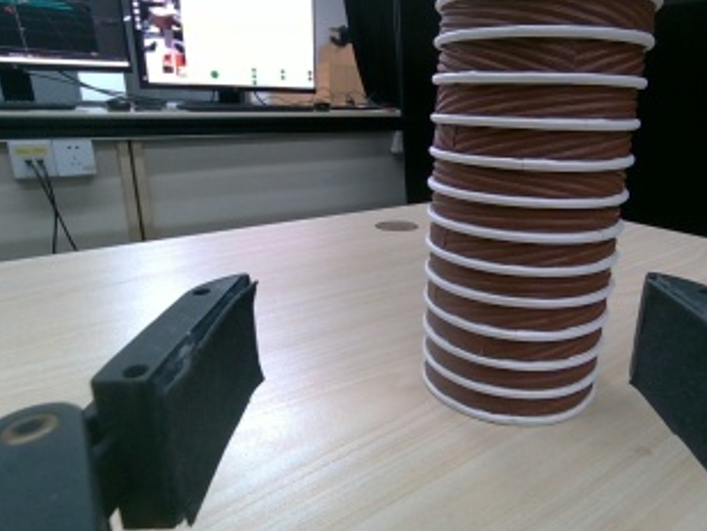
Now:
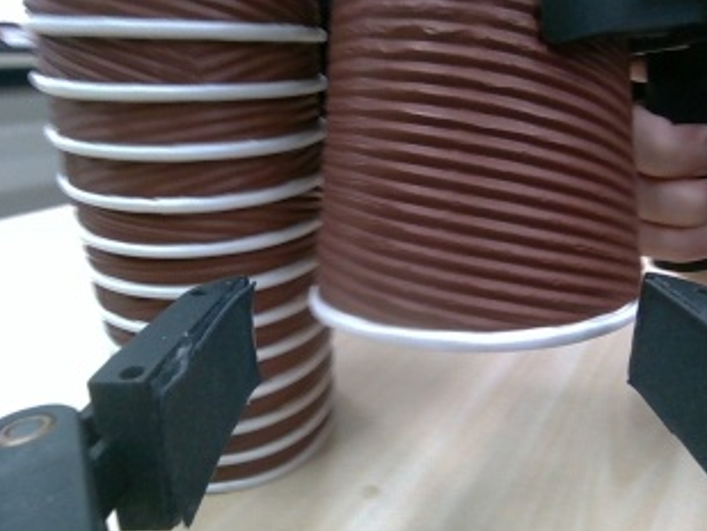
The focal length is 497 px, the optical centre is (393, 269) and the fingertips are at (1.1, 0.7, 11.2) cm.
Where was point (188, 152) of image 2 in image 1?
[557, 122]
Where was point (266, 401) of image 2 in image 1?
[552, 349]
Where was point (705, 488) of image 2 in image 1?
out of view
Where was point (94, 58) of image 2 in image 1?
[502, 54]
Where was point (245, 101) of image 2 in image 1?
[604, 87]
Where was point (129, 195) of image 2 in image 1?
[499, 155]
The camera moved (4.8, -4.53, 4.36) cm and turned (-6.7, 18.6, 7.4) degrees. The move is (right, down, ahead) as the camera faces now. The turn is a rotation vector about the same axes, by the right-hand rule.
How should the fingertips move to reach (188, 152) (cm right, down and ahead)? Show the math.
In image 1: (557, 122)
Lens distortion: small
Without the rotation = (557, 122) rotated by (6.7, -18.6, -7.4) degrees = (370, 55)
Shift in x = 370 − 188 = 182 px
Pixels from centre = 370 − 393 = -23 px
Depth = (focal length × move right − pixels from centre × move ahead) / shift = (497 × 4.8 − (-23) × 4.36) / 182 = (2385.6 − (-100.28)) / 182 = 2485.88 / 182 = 13.7 cm
Right of the camera = (x − centre x) × depth / focal length = (188 − 393) × 13.7 / 497 = -5.7 cm
Down from the camera = (y − centre y) × depth / focal length = (152 − 269) × 13.7 / 497 = -3.2 cm
From the fingertips = (right, down, depth) − fingertips = (-5.7, -3.2, 13.7) − (1.1, 0.7, 11.2) = (-6.8, -3.9, 2.5) cm
Between the fingers? no
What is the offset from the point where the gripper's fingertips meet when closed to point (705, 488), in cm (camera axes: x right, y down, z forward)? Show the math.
In image 1: out of view, so can't triangulate
Estimated depth ≈ 19.6 cm
Right of the camera ≈ 12.5 cm
Down from the camera ≈ 8.8 cm
From the fingertips = (right, down, depth) − fingertips = (12.5, 8.8, 19.6) − (1.1, 0.7, 11.2) = (11.4, 8.1, 8.4) cm
Between the fingers? no
